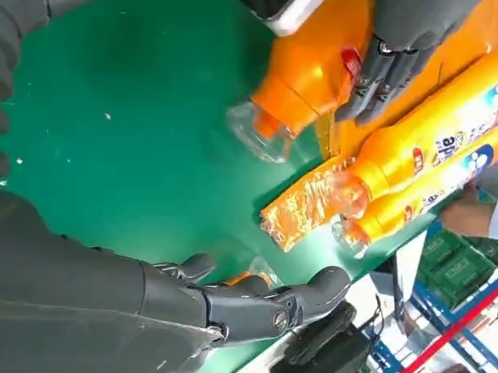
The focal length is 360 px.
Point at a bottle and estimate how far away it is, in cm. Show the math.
Pixel: (410, 147)
Edge pixels: (417, 108), (451, 157)
Apparent size = sqrt((451 - 417)**2 + (157 - 108)**2) = 60 px
Physical size ~ 7.5 cm
Depth = focal length * physical size / apparent size = 360 * 7.5 / 60 = 45.0 cm
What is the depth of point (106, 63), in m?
0.239
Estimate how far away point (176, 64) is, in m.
0.267
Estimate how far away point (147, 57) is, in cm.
25.2
